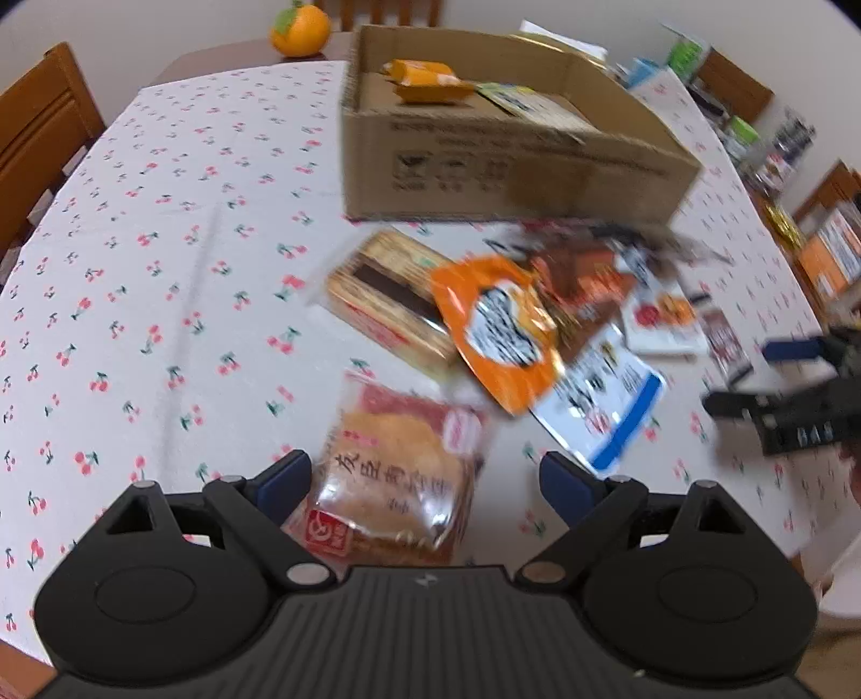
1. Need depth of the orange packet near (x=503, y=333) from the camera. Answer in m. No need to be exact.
Somewhere near 0.19 m.
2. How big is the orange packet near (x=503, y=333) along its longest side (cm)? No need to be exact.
Roughly 7 cm.
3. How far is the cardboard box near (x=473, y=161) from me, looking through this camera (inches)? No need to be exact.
Roughly 8 in.
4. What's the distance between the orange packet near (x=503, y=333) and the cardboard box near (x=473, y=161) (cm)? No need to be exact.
It's about 10 cm.
